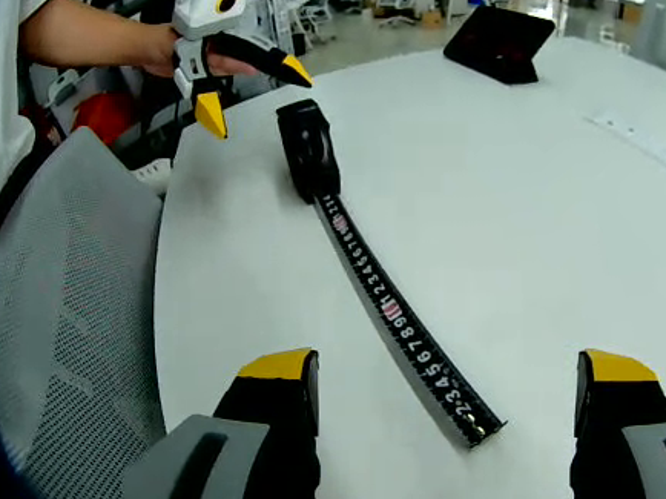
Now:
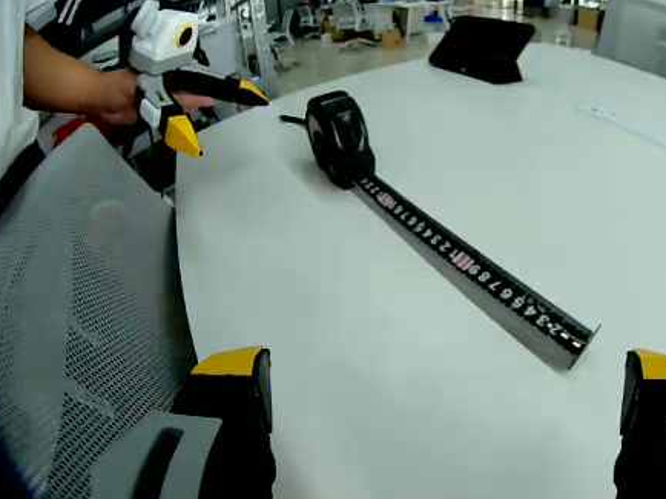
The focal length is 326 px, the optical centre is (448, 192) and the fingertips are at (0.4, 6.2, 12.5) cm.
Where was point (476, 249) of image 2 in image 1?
[405, 300]
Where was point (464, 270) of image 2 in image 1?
[389, 321]
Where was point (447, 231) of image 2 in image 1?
[384, 272]
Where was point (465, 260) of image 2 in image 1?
[394, 309]
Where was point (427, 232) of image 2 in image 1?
[367, 269]
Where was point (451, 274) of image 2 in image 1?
[378, 321]
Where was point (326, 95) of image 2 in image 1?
[298, 104]
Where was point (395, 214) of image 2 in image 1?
[344, 241]
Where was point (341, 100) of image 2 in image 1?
[311, 111]
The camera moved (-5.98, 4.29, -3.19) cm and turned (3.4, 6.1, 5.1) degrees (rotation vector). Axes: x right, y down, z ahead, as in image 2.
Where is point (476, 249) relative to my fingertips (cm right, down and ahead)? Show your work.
Match in image 1: (405, 300)
Lens distortion: small
Corrected for the turn = (405, 300) rotated by (-3.4, -6.1, -5.1) degrees = (379, 329)
Parallax in x = 379 - 476 = -97 px
Pixels from centre = 379 - 448 = -69 px
Depth = (focal length * move right - pixels from centre * move ahead) / parallax = (326 * (-5.98) - (-69) * (-3.19)) / (-97) = (-1949.48 - 220.11) / (-97) = -2169.59 / (-97) = 22.4 cm
Right of the camera = (x - centre x) * depth / focal length = (476 - 448) * 22.4 / 326 = 1.9 cm
Down from the camera = (y - centre y) * depth / focal length = (249 - 192) * 22.4 / 326 = 3.9 cm
From the fingertips = (right, down, depth) - fingertips = (1.9, 3.9, 22.4) - (0.4, 6.2, 12.5) = (1.5, -2.3, 9.9) cm
Between the fingers? no
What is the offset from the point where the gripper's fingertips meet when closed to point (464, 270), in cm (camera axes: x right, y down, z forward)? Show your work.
Match in image 1: (389, 321)
Lens distortion: small
Corrected for the turn = (389, 321) rotated by (-3.4, -6.1, -5.1) degrees = (364, 354)
Parallax in x = 364 - 464 = -100 px
Pixels from centre = 364 - 448 = -84 px
Depth = (focal length * move right - pixels from centre * move ahead) / parallax = (326 * (-5.98) - (-84) * (-3.19)) / (-100) = (-1949.48 - 267.96) / (-100) = -2217.44 / (-100) = 22.2 cm
Right of the camera ≈ 1.1 cm
Down from the camera ≈ 5.5 cm
From the fingertips = (right, down, depth) - fingertips = (1.1, 5.5, 22.2) - (0.4, 6.2, 12.5) = (0.7, -0.7, 9.7) cm
Between the fingers? no
